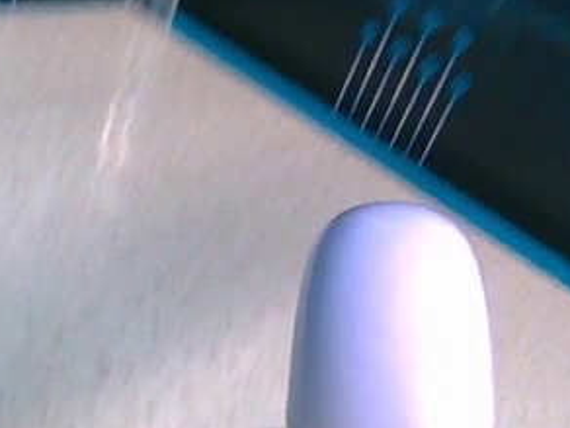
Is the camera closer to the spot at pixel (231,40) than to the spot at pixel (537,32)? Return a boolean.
false
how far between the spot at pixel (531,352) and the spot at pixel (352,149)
10.9 in
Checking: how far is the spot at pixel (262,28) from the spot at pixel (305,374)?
31.4 in
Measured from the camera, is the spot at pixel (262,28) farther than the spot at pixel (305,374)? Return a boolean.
true
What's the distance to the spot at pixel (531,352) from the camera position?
21.4 in
